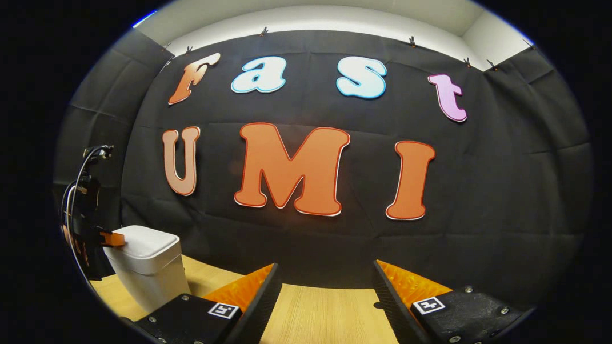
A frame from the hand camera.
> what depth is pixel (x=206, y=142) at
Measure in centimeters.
61.5 centimeters
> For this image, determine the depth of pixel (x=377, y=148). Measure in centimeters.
54.1 centimeters
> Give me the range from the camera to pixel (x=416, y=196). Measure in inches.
20.4 inches
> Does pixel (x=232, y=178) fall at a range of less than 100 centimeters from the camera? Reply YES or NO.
YES
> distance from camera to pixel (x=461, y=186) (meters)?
0.503 meters
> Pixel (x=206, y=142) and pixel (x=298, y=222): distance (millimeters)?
475 millimeters
